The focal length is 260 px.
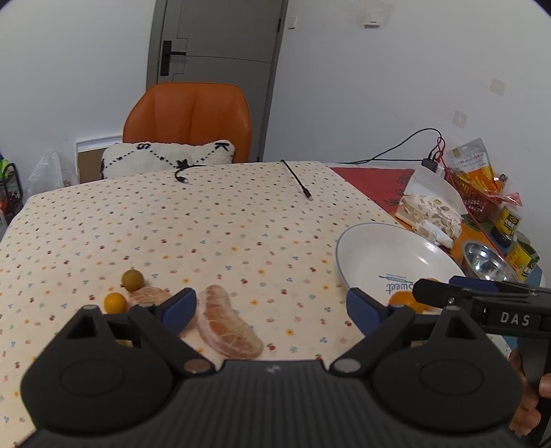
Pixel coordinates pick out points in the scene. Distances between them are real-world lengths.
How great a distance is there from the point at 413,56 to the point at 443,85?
18.6 centimetres

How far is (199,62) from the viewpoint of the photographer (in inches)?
52.38

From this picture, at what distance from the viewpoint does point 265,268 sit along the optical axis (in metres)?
0.309

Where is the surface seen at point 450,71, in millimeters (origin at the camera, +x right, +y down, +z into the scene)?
(639, -569, 618)

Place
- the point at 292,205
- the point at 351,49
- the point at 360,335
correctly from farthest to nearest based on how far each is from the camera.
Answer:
the point at 351,49
the point at 292,205
the point at 360,335

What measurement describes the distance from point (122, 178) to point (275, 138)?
146.1 centimetres

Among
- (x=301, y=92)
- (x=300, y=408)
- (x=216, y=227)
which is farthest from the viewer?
(x=301, y=92)

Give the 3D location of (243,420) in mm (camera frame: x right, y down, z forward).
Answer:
(-6, 39, 42)

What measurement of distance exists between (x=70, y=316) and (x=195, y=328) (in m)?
0.141

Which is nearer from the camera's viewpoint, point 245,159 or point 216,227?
point 216,227

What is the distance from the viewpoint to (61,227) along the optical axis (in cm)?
29.6

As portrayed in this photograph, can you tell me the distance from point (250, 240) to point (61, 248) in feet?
0.902

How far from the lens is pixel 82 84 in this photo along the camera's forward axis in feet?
3.395

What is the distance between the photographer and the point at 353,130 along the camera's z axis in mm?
1122

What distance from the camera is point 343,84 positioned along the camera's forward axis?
43.41 inches

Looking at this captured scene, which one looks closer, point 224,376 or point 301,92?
point 224,376

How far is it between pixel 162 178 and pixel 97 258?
0.794 ft

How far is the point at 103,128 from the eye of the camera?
1.272 metres

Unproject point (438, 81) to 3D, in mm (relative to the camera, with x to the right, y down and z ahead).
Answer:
(610, -549, 678)

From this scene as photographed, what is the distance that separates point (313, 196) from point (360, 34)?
1.027 meters

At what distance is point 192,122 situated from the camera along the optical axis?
33.79 inches

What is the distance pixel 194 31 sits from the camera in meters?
1.179

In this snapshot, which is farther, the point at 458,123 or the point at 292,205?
the point at 458,123
